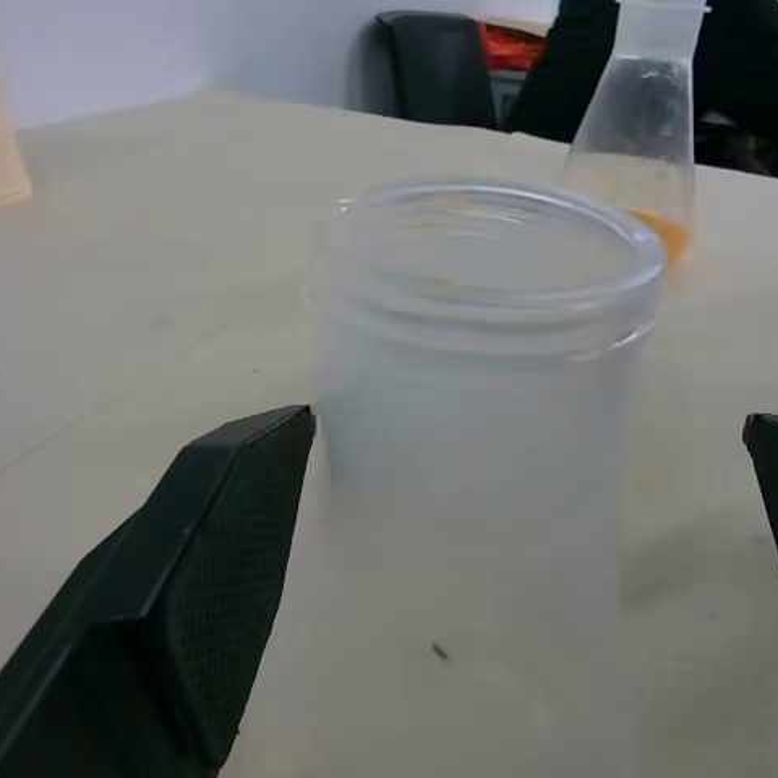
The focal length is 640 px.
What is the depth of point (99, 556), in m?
0.061
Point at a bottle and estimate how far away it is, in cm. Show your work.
Location: (632, 154)
Edges: (580, 126), (692, 133)
Apparent size = sqrt((692 - 580)^2 + (133 - 126)^2) = 112 px
Actual size: about 5.5 cm
Depth = focal length * actual size / apparent size = 640 * 5.5 / 112 = 31.4 cm
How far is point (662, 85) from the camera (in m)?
0.304
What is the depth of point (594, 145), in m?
0.318
